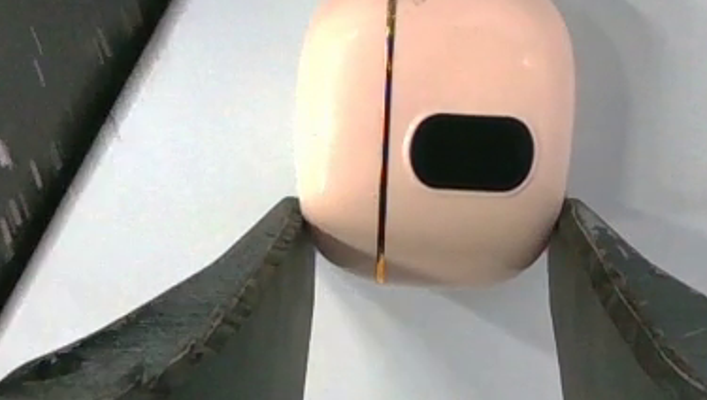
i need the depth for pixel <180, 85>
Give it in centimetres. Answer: 14.6 centimetres.
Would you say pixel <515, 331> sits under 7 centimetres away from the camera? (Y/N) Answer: N.
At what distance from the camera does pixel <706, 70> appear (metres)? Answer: 0.139 metres.
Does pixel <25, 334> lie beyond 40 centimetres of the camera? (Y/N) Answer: N.
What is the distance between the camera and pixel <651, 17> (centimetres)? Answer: 13.6 centimetres.
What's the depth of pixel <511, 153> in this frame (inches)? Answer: 4.8 inches.
